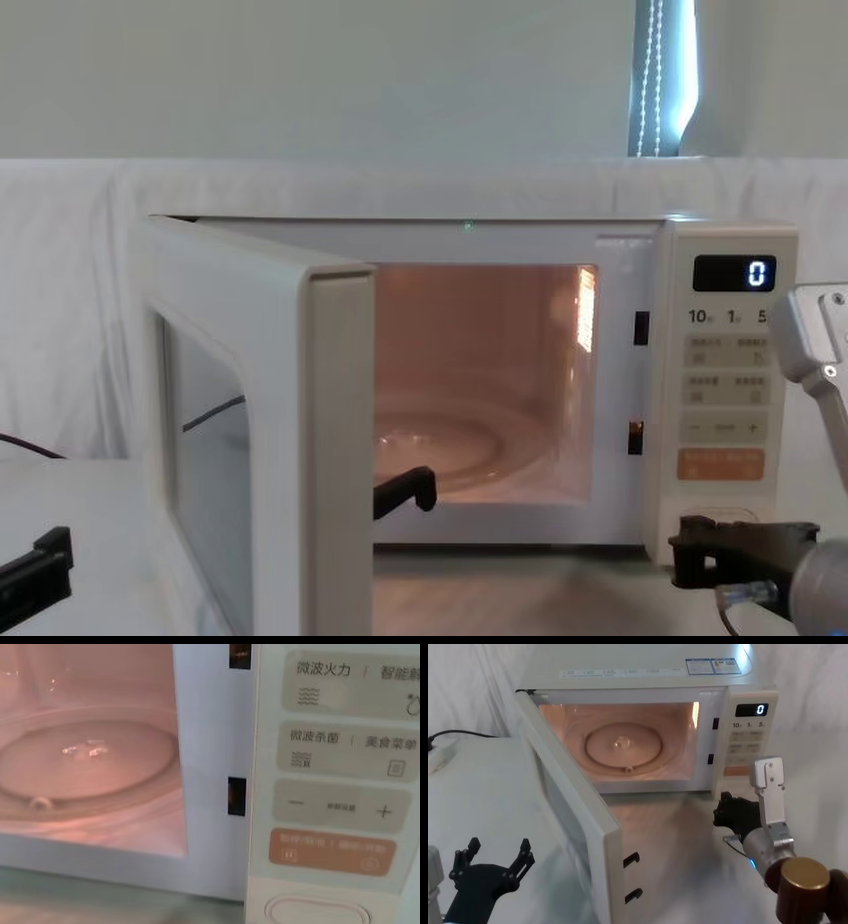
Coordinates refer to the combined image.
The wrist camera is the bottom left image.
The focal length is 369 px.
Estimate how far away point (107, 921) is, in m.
0.250
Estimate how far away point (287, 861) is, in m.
0.187
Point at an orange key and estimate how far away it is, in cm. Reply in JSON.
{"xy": [330, 852], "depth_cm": 17.9}
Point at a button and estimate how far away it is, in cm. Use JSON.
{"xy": [317, 916], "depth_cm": 20.5}
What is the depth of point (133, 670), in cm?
43.6
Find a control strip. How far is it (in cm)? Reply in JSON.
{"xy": [349, 763], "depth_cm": 15.3}
